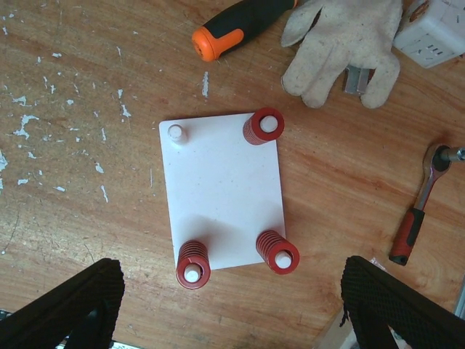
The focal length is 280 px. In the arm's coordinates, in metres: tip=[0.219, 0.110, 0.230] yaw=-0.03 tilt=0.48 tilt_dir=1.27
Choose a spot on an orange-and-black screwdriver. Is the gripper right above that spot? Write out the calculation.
Orange-and-black screwdriver: at (241, 22)
Spot straight below the gripper: (208, 203)
Gap right in the image ≈ 0.032 m
Gap up in the image ≈ 0.178 m
Image right, in the arm's axes = (cos(yaw), sin(yaw)) = (cos(-0.03), sin(-0.03)) = (1.000, -0.030)
Image up, in the arm's axes = (-sin(yaw), cos(yaw)) = (0.030, 1.000)
Move = gap right · image right + gap up · image up = 0.032 · (1.000, -0.030) + 0.178 · (0.030, 1.000) = (0.037, 0.177) m
Goal = tip + move = (0.219, 0.110) + (0.037, 0.177) = (0.256, 0.287) m
Distance to move = √(0.037² + 0.177²) = 0.181 m
Lined up (within 0.02 m)? 0.181 ≥ 0.02, so no
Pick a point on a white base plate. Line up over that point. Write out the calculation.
White base plate: at (223, 185)
Spot straight below the gripper: (208, 203)
Gap right in the image ≈ 0.015 m
Gap up in the image ≈ 0.018 m
Image right, in the arm's axes = (cos(yaw), sin(yaw)) = (cos(-0.03), sin(-0.03)) = (1.000, -0.030)
Image up, in the arm's axes = (-sin(yaw), cos(yaw)) = (0.030, 1.000)
Move = gap right · image right + gap up · image up = 0.015 · (1.000, -0.030) + 0.018 · (0.030, 1.000) = (0.016, 0.018) m
Goal = tip + move = (0.219, 0.110) + (0.016, 0.018) = (0.235, 0.128) m
Distance to move = √(0.016² + 0.018²) = 0.024 m
Already lined up (within 0.02 m)? 0.024 ≥ 0.02, so no
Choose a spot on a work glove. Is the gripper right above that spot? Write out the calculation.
Work glove: at (352, 33)
Spot straight below the gripper: (208, 203)
Gap right in the image ≈ 0.140 m
Gap up in the image ≈ 0.168 m
Image right, in the arm's axes = (cos(yaw), sin(yaw)) = (cos(-0.03), sin(-0.03)) = (1.000, -0.030)
Image up, in the arm's axes = (-sin(yaw), cos(yaw)) = (0.030, 1.000)
Move = gap right · image right + gap up · image up = 0.140 · (1.000, -0.030) + 0.168 · (0.030, 1.000) = (0.145, 0.164) m
Goal = tip + move = (0.219, 0.110) + (0.145, 0.164) = (0.364, 0.274) m
Distance to move = √(0.145² + 0.164²) = 0.219 m
Lined up (within 0.02 m)? 0.219 ≥ 0.02, so no
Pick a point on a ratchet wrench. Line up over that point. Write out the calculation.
Ratchet wrench: at (441, 155)
Spot straight below the gripper: (208, 203)
Gap right in the image ≈ 0.268 m
Gap up in the image ≈ 0.049 m
Image right, in the arm's axes = (cos(yaw), sin(yaw)) = (cos(-0.03), sin(-0.03)) = (1.000, -0.030)
Image up, in the arm's axes = (-sin(yaw), cos(yaw)) = (0.030, 1.000)
Move = gap right · image right + gap up · image up = 0.268 · (1.000, -0.030) + 0.049 · (0.030, 1.000) = (0.269, 0.041) m
Goal = tip + move = (0.219, 0.110) + (0.269, 0.041) = (0.488, 0.151) m
Distance to move = √(0.269² + 0.041²) = 0.272 m
Already lined up (within 0.02 m)? 0.272 ≥ 0.02, so no
